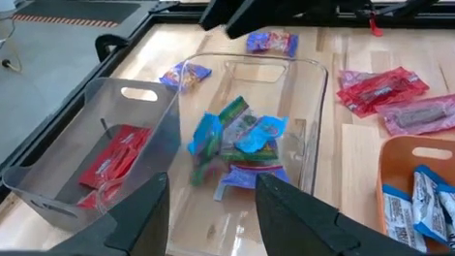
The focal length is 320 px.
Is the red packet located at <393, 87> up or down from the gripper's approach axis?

down

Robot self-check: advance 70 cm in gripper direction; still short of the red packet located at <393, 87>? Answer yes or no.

no

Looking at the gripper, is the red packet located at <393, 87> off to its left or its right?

right

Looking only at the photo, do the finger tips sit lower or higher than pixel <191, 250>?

higher

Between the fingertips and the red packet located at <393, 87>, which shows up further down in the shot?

the fingertips

